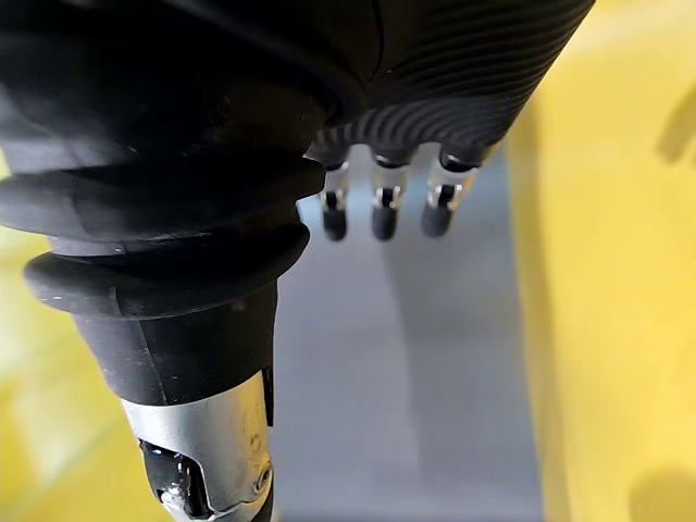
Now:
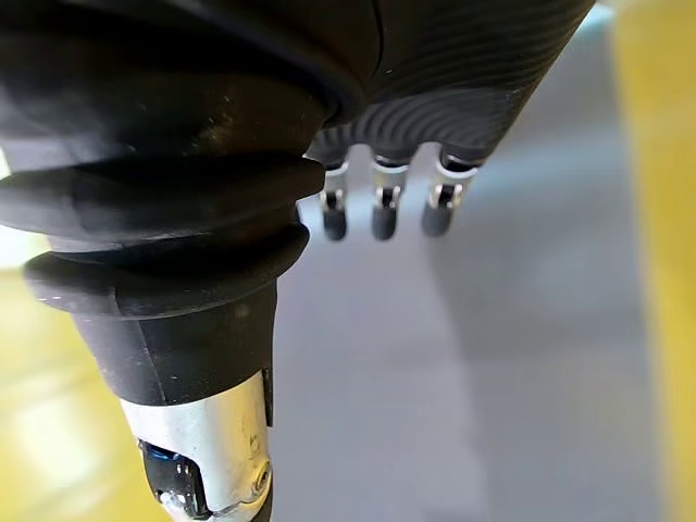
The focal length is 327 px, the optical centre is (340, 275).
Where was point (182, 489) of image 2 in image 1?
on the gripper
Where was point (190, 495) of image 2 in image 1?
on the gripper
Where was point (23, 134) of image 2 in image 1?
on the gripper
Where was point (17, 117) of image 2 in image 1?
on the gripper
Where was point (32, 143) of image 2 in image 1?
on the gripper
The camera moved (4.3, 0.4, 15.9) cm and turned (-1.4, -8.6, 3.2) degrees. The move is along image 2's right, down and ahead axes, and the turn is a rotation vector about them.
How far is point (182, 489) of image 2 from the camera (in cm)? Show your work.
Match in image 1: it moves with the camera, so can't triangulate
Depth by eye ≈ 7.3 cm
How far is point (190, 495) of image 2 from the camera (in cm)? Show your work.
Match in image 1: it moves with the camera, so can't triangulate
Depth by eye ≈ 7.4 cm
